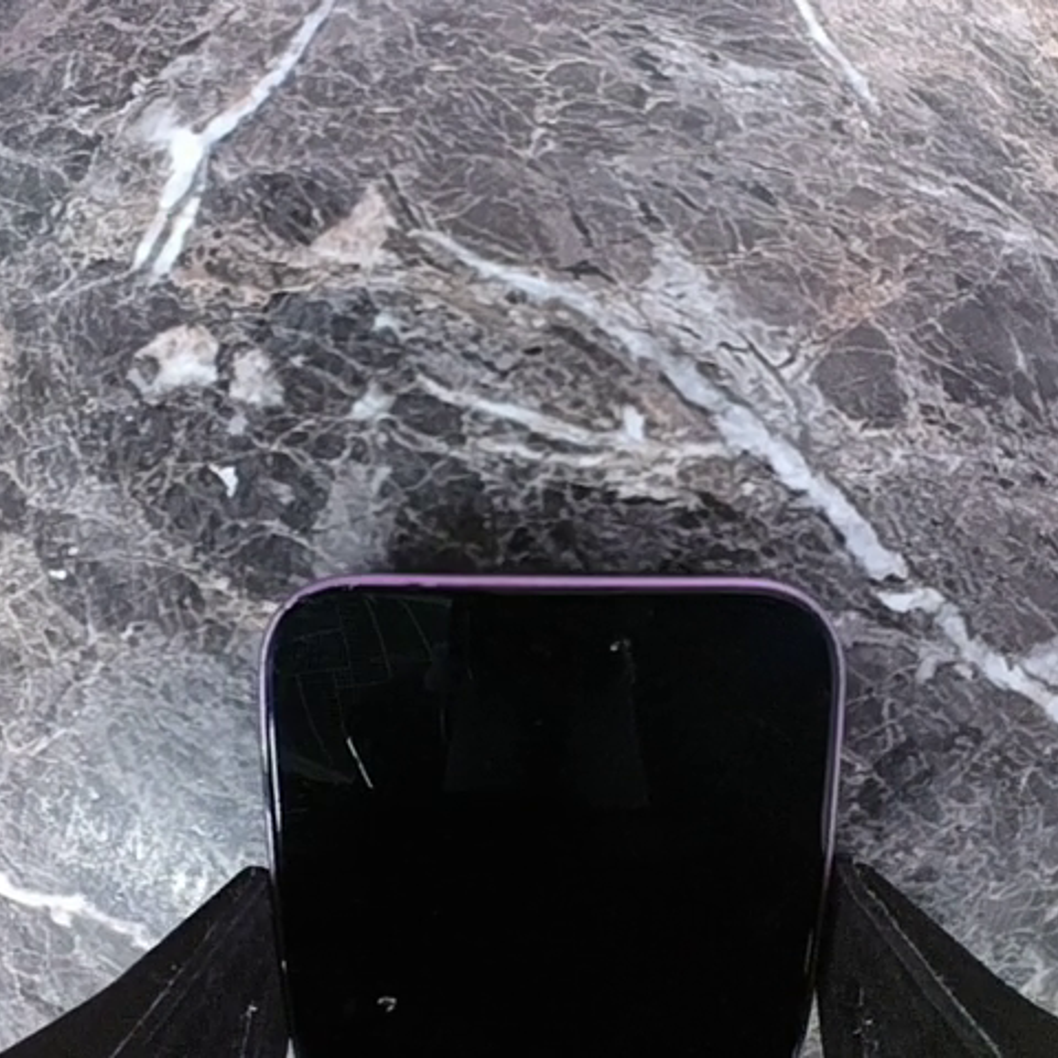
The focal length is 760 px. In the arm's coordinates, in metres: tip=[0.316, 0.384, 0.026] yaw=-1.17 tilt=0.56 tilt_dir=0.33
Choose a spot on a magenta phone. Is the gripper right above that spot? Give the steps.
Magenta phone: pixel (552, 792)
Going straight down, the gripper lands at: (555, 915)
Error right in the picture ≈ -0.001 m
Error up in the picture ≈ 0.019 m
Picture right, in the arm's axes = (cos(yaw), sin(yaw)) = (cos(-1.17), sin(-1.17)) = (0.390, -0.921)
Picture up, in the arm's axes = (-sin(yaw), cos(yaw)) = (0.921, 0.390)
Move = error right · picture right + error up · picture up = -0.001 · (0.390, -0.921) + 0.019 · (0.921, 0.390) = (0.017, 0.008) m
Target = tip + move = (0.316, 0.384) + (0.017, 0.008) = (0.333, 0.392) m
Distance to move = √(0.017² + 0.008²) = 0.019 m
Lined up (within 0.02 m)? 0.019 < 0.02, so yes
